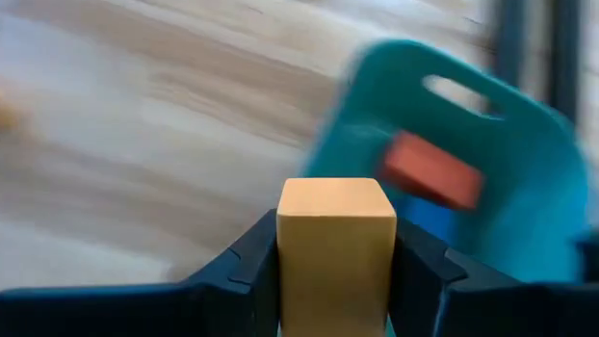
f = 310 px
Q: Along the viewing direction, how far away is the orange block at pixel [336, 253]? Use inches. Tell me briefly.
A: The orange block at pixel [336, 253] has a depth from the camera of 3.0 inches.
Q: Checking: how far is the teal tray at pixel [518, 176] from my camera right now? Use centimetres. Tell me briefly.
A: The z-distance from the camera to the teal tray at pixel [518, 176] is 19.9 centimetres.
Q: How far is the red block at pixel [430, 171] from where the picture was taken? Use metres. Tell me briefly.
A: The red block at pixel [430, 171] has a depth from the camera of 0.208 metres.
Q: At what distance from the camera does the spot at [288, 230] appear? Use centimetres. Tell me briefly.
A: From the viewpoint of this photo, the spot at [288, 230] is 7.6 centimetres away.
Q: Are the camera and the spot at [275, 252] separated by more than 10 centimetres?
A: no
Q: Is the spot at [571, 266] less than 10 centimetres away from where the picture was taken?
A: no
